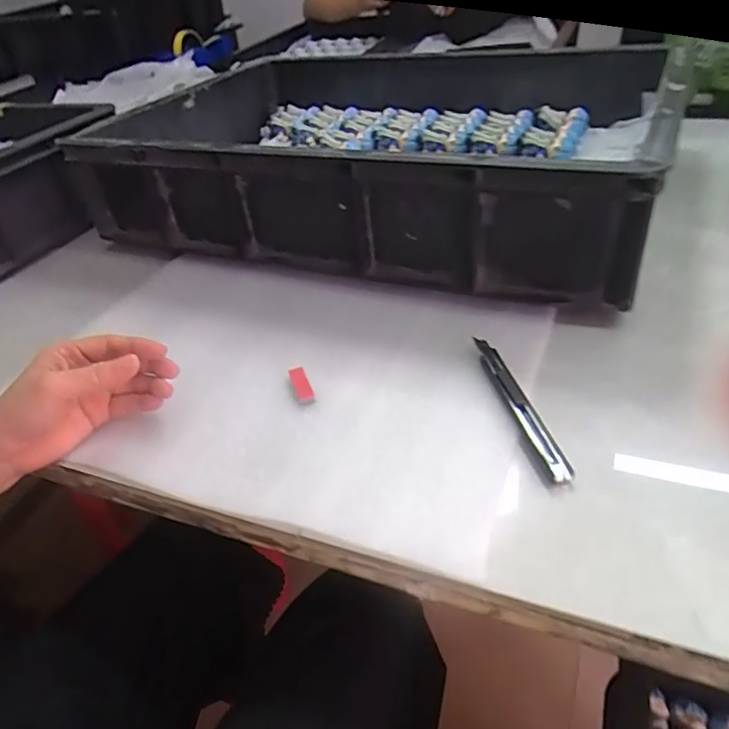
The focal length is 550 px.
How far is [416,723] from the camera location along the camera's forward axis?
0.45 meters

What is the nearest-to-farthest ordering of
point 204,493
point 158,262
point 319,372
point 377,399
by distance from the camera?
point 204,493 < point 377,399 < point 319,372 < point 158,262

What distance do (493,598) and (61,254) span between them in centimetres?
60.5

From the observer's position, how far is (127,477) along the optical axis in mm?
361

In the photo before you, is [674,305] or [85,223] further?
[85,223]

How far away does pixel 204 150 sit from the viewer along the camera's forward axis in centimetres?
49.6

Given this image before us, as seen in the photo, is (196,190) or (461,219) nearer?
(461,219)

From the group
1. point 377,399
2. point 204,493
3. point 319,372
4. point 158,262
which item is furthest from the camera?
point 158,262

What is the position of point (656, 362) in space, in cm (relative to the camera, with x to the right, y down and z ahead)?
(21.4, -0.1, 39.8)

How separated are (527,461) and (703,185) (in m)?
0.51

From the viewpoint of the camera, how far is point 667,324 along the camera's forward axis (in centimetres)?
42.6

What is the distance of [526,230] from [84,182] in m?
0.48

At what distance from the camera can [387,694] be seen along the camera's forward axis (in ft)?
1.55

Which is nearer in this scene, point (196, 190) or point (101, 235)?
point (196, 190)

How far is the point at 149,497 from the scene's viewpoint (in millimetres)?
360

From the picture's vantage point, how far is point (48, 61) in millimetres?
1174

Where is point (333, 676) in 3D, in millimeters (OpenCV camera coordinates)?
(-27, 278, 486)

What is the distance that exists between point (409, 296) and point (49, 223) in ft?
1.43

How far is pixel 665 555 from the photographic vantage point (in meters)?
0.28

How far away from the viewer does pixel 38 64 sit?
120.0cm

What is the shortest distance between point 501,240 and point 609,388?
147mm

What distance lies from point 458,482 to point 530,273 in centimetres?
21.8

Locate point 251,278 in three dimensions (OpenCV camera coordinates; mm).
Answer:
(-113, -87, 547)
